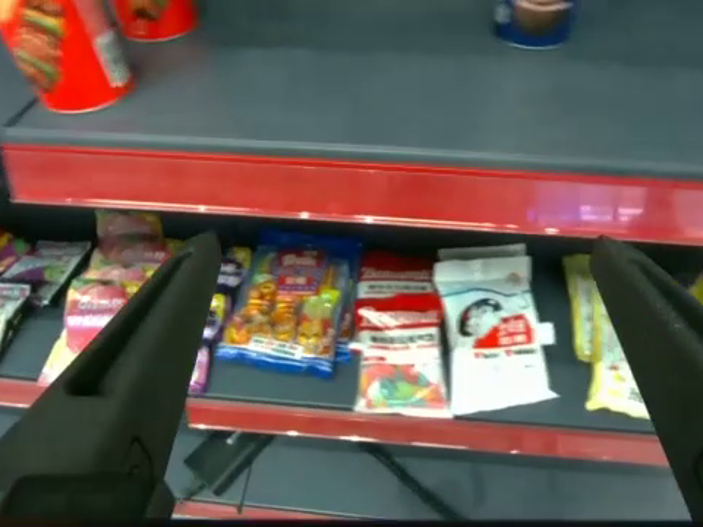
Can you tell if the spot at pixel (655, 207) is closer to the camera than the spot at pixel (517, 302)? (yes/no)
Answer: Yes
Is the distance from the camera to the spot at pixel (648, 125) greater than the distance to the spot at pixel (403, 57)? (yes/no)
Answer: No
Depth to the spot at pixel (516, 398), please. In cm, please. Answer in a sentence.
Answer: It's roughly 61.9 centimetres from the lens.
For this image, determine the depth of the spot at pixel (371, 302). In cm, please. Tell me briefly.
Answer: 68.7 centimetres from the camera.
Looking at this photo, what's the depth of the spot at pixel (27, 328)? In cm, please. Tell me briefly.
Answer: Roughly 74.9 centimetres from the viewpoint.
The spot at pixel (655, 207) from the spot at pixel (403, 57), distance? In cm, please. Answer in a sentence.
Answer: I'd say 22.6 centimetres.
